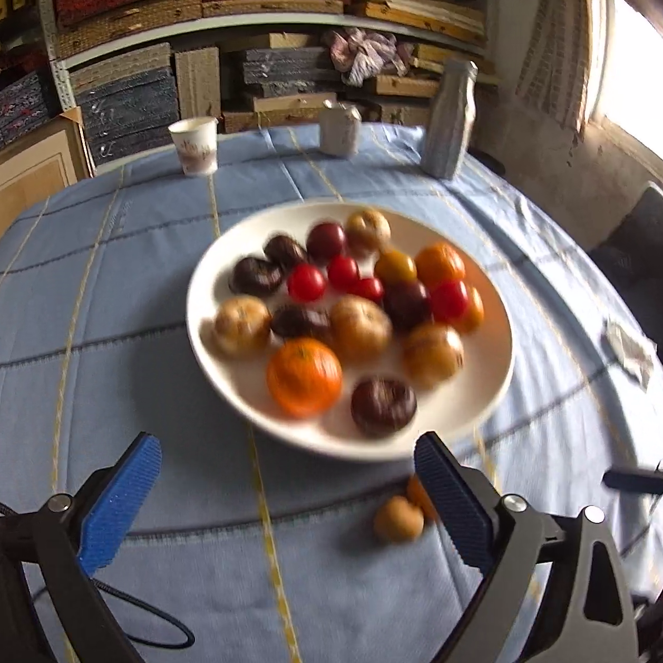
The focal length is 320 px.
Operator: If a visual-servo error is the larger orange-yellow fruit at x=304, y=372's pixel position minus the paper cup's, does the x part of that error point left or right?
Robot: right
Operator: To move the view from the larger orange-yellow fruit at x=304, y=372 over to the paper cup, should the frame pan right or left?
Robot: left
Operator: Suppose someone stood far beyond both objects, looking straight back toward the camera. Which would be farther from them, the paper cup or the larger orange-yellow fruit at x=304, y=372?
Robot: the larger orange-yellow fruit
Operator: Cropping in from just one edge, from which edge, bottom or top, would the paper cup survive longer than the larger orange-yellow fruit at x=304, y=372?
Robot: bottom
Operator: If the photo were rotated a quarter turn clockwise, would the metal bottle at x=448, y=129 end up nearer the top or bottom?
Robot: bottom
